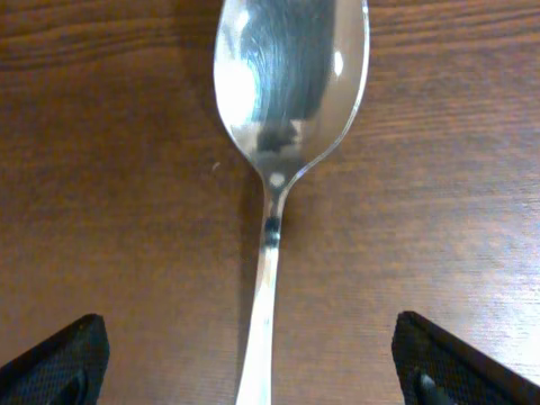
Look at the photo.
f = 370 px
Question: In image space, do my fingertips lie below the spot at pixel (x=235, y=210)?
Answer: yes

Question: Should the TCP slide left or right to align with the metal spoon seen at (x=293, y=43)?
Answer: right

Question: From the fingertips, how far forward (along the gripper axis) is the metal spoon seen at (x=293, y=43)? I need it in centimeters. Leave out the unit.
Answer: 3.9

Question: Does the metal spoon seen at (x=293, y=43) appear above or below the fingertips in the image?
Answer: above

